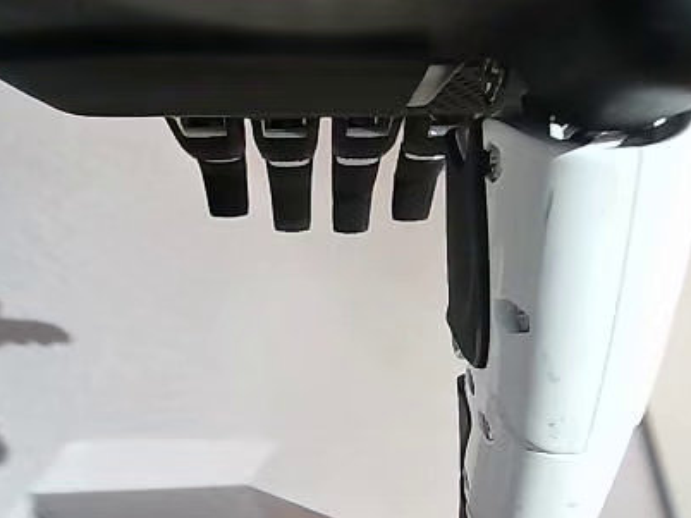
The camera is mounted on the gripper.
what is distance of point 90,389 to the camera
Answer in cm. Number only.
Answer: 61.8
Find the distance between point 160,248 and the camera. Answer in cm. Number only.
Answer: 71.4
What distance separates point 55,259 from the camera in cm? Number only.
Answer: 62.4
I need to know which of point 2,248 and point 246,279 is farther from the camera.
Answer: point 246,279
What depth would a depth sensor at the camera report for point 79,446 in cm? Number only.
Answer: 59.8
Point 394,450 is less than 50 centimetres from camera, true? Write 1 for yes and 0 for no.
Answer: 0
